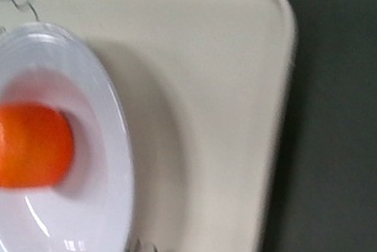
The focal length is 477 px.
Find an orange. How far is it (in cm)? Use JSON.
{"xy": [24, 144], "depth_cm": 33.9}
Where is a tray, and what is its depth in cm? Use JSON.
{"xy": [207, 141], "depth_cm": 30.1}
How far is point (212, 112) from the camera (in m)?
0.298
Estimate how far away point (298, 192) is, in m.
0.269
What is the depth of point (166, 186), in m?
0.324
